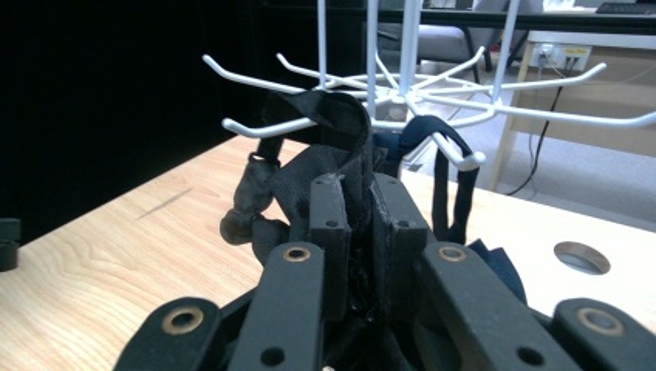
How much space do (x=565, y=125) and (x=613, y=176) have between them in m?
0.67

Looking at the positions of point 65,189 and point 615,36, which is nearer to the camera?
point 65,189

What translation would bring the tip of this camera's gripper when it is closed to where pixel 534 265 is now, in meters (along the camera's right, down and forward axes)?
(0.204, 0.073, 0.228)

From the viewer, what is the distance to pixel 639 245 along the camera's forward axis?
0.36 m

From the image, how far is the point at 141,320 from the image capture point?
0.30m

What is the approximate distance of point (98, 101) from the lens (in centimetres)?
96.1

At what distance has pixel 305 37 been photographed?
1.33 meters

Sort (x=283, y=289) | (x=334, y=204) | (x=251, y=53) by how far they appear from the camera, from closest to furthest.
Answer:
(x=283, y=289)
(x=334, y=204)
(x=251, y=53)

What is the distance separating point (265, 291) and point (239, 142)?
57.7 cm

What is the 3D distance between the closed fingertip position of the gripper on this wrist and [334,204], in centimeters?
2.7

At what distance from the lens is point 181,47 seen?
3.765 ft

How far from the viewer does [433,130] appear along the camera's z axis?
0.420 feet

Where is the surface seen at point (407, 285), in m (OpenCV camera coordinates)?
(0.019, 0.024, 0.080)

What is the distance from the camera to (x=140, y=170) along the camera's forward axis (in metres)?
1.13

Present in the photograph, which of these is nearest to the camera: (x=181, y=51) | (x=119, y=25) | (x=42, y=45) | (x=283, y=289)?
(x=283, y=289)

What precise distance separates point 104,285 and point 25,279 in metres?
0.09

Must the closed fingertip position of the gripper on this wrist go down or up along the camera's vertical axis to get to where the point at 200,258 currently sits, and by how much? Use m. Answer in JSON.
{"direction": "down", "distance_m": 0.071}

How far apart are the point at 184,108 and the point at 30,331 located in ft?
3.42

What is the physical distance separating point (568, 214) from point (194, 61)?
121.0cm

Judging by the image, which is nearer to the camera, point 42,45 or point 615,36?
point 42,45

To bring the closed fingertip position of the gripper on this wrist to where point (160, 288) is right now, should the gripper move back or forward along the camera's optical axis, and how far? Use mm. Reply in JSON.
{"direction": "forward", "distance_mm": 219}

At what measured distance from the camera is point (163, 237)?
15.63 inches

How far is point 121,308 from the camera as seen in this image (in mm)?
313

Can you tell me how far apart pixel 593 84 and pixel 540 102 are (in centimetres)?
16.3

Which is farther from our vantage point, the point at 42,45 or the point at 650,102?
the point at 650,102

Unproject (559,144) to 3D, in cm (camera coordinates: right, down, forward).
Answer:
(137.8, -24.7, 197.2)

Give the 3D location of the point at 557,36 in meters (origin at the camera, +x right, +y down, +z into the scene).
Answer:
(0.797, -0.517, 1.147)
